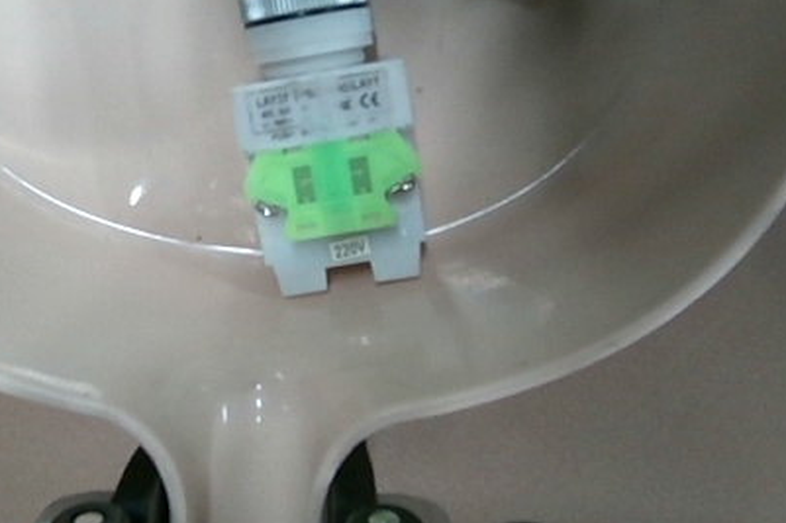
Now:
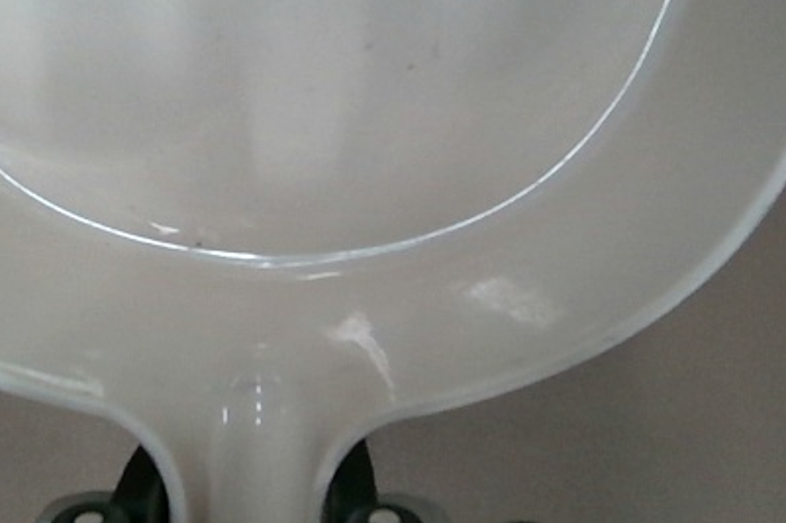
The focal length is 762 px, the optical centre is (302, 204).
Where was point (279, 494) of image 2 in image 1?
moved
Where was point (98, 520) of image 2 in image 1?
on the gripper
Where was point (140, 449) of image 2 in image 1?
on the gripper
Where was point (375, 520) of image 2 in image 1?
on the gripper
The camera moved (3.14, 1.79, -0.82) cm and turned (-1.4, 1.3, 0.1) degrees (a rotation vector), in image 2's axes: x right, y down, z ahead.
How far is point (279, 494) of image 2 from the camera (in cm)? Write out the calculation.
Same point in image 1: it moved, so can't triangulate
Depth ≈ 14.4 cm
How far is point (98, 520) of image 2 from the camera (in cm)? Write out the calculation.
Same point in image 1: it moves with the camera, so can't triangulate
Depth ≈ 11.8 cm
